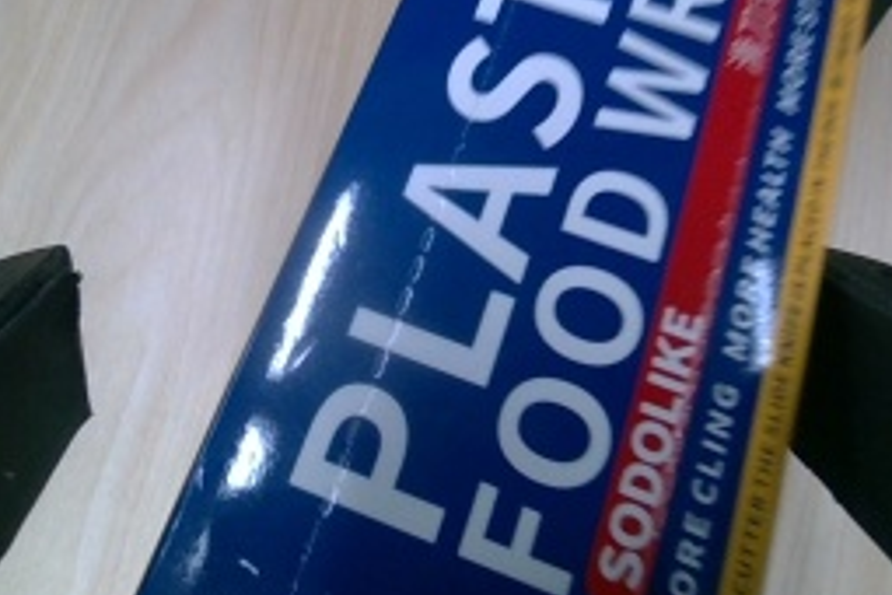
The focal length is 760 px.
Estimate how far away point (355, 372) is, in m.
0.07
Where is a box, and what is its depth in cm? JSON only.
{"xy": [550, 243], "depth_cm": 7.7}
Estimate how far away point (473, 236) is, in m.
0.08
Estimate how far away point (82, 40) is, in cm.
21.6
